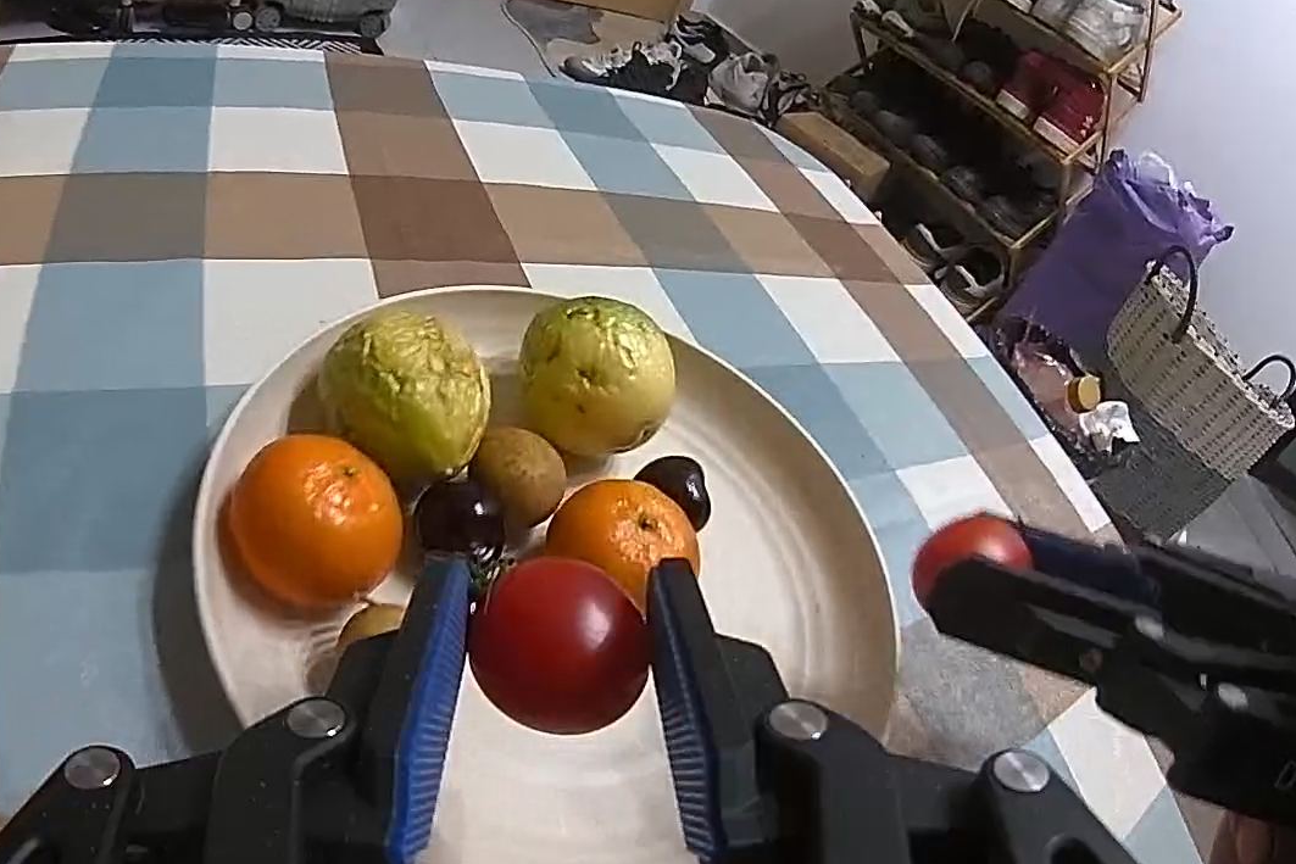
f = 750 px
Quick one: depth of the red tomato located at (560, 655)?
The red tomato located at (560, 655) has a depth from the camera of 0.110 m.

Give the depth of the cream plate relative to the camera.
Measured from the camera, the cream plate is 0.159 m away.

Please work out how wide the orange located at (309, 518) is.
The physical width of the orange located at (309, 518) comes out to 0.042 m.

camera to the orange located at (309, 518) distance pls
From where the picture was taken, the orange located at (309, 518) is about 0.164 m away.

